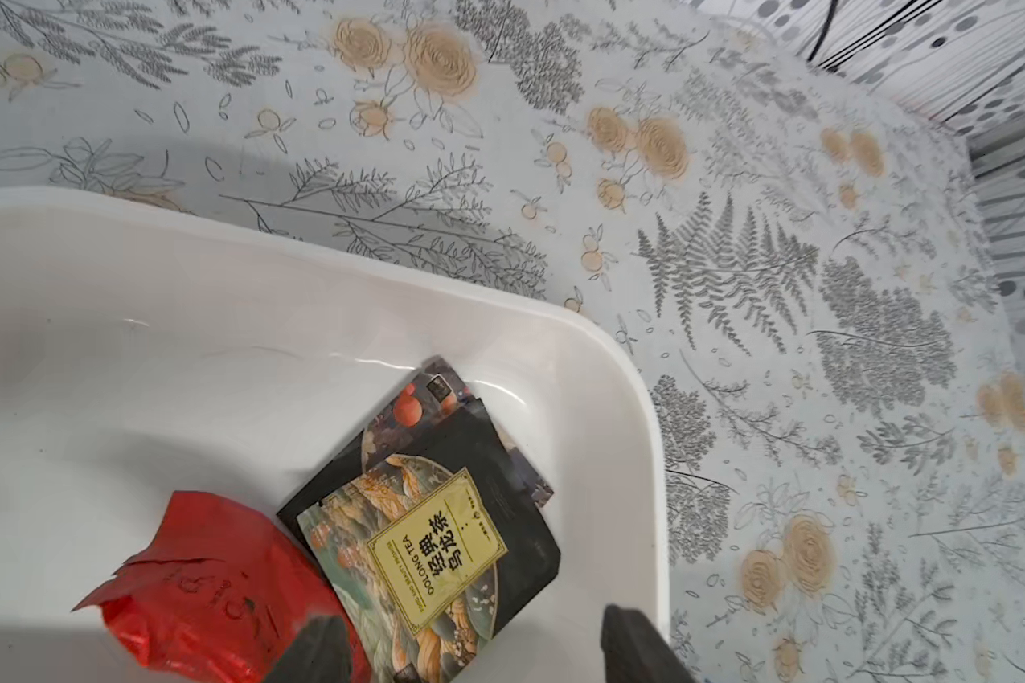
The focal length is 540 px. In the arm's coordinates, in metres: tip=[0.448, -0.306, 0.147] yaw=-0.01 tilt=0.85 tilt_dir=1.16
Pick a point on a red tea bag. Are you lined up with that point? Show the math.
Red tea bag: pixel (208, 604)
Going straight down, the gripper lands at: (341, 573)
Offset right in the picture ≈ -0.041 m
Offset up in the picture ≈ -0.002 m
Picture right, in the arm's axes = (cos(yaw), sin(yaw)) = (cos(-0.01), sin(-0.01)) = (1.000, -0.010)
Picture up, in the arm's axes = (-sin(yaw), cos(yaw)) = (0.010, 1.000)
Move = offset right * picture right + offset up * picture up = -0.041 * (1.000, -0.010) + (-0.002) * (0.010, 1.000) = (-0.041, -0.002) m
Goal = tip + move = (0.448, -0.306) + (-0.041, -0.002) = (0.407, -0.308) m
Length of the move = sqrt((-0.041)^2 + (-0.002)^2) = 0.041 m
Lined up (within 0.02 m)? 0.041 >= 0.02, so no
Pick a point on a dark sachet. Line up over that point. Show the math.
Dark sachet: pixel (433, 544)
Going straight down, the gripper lands at: (341, 573)
Offset right in the picture ≈ 0.035 m
Offset up in the picture ≈ 0.008 m
Picture right, in the arm's axes = (cos(yaw), sin(yaw)) = (cos(-0.01), sin(-0.01)) = (1.000, -0.010)
Picture up, in the arm's axes = (-sin(yaw), cos(yaw)) = (0.010, 1.000)
Move = offset right * picture right + offset up * picture up = 0.035 * (1.000, -0.010) + 0.008 * (0.010, 1.000) = (0.035, 0.008) m
Goal = tip + move = (0.448, -0.306) + (0.035, 0.008) = (0.483, -0.298) m
Length of the move = sqrt(0.035^2 + 0.008^2) = 0.036 m
Lined up before the move (within 0.02 m)? 0.036 >= 0.02, so no
